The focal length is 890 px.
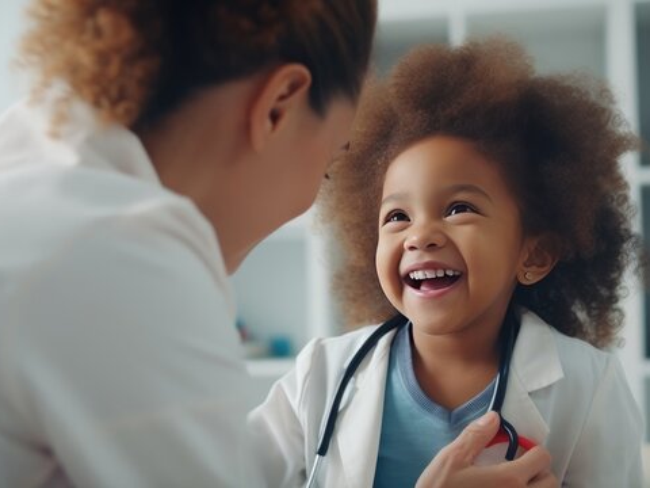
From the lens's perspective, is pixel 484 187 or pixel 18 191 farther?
pixel 484 187

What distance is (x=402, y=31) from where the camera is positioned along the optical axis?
228 cm

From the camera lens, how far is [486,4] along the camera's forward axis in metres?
2.11

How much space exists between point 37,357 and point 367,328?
0.60 metres

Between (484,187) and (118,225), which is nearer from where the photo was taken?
(118,225)

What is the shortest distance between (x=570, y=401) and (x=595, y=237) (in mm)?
215

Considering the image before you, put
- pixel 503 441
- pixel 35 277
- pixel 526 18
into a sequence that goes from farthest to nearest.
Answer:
pixel 526 18
pixel 503 441
pixel 35 277

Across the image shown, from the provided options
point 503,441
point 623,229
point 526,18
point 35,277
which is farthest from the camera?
point 526,18

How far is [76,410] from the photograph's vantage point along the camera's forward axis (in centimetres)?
52

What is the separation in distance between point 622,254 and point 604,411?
0.23 metres

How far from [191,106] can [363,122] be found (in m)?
0.45

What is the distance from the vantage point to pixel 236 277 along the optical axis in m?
2.59

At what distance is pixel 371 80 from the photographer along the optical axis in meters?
1.10

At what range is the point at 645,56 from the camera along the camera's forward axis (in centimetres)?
238

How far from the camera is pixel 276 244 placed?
101 inches

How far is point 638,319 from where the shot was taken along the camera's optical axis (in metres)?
2.02

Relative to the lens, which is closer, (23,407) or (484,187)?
(23,407)

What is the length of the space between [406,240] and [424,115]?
164 millimetres

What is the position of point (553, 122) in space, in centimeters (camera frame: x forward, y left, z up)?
(101, -26, 14)

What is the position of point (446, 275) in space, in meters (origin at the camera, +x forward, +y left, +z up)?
(0.93, -0.13, -0.03)

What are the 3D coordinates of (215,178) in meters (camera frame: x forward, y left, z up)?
(0.69, 0.08, 0.05)

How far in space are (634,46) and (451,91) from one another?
1.35m

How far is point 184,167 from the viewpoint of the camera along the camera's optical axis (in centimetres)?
67
